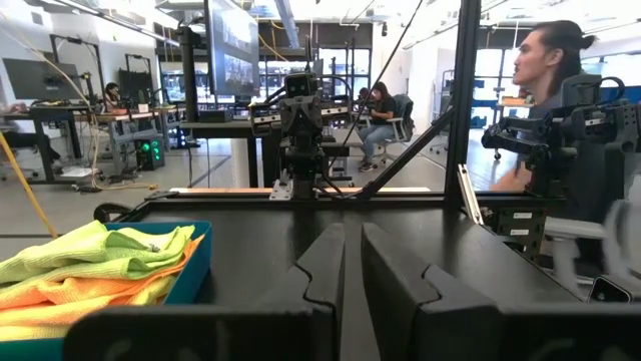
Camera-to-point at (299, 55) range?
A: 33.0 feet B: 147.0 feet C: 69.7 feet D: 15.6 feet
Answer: D
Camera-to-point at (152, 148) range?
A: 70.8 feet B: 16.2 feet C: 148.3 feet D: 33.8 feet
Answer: B
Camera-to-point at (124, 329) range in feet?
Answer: 0.1 feet
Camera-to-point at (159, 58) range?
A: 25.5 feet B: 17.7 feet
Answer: B
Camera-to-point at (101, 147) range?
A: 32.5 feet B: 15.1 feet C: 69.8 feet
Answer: B
